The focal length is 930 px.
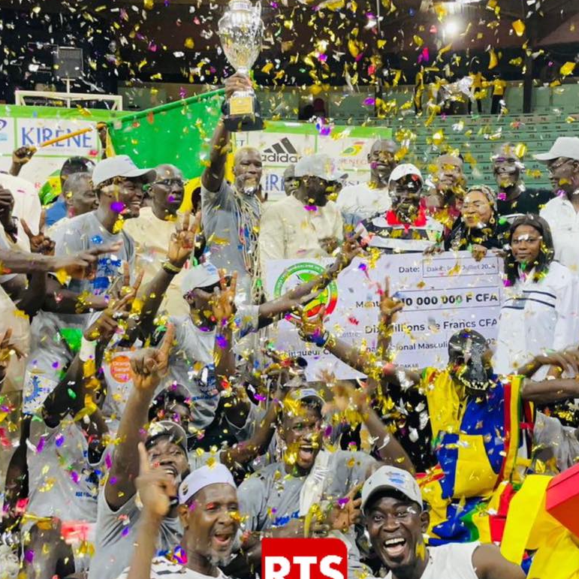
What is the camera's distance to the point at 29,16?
12959 mm

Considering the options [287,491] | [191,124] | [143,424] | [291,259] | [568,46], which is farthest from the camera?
[568,46]

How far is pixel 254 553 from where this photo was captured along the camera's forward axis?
3.05 m

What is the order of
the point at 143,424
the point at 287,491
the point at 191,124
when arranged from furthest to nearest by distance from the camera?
the point at 191,124
the point at 287,491
the point at 143,424

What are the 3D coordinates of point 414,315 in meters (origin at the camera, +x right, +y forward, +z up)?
(0.52, 3.87, -0.11)

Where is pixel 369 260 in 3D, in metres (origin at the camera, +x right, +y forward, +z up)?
(0.34, 3.94, 0.12)

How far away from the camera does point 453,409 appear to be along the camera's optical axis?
3.58 metres

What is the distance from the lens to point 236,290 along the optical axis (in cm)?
385

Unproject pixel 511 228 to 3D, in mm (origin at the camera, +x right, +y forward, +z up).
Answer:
(955, 4011, 262)

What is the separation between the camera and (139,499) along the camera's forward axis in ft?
8.05

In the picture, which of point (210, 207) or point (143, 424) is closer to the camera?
point (143, 424)

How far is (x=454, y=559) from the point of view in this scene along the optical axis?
2625 mm

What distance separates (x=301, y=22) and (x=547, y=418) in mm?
11101

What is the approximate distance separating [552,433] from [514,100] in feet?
39.9

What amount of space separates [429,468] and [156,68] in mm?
11922

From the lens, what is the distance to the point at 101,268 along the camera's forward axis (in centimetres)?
383

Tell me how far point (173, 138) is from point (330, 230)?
46.1 inches

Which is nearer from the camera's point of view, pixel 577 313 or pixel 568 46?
pixel 577 313

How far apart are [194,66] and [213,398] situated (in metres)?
10.9

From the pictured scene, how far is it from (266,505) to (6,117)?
4622 mm

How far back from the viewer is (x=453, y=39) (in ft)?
49.8

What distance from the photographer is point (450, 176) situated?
4.93 meters

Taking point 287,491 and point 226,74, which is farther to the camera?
point 226,74
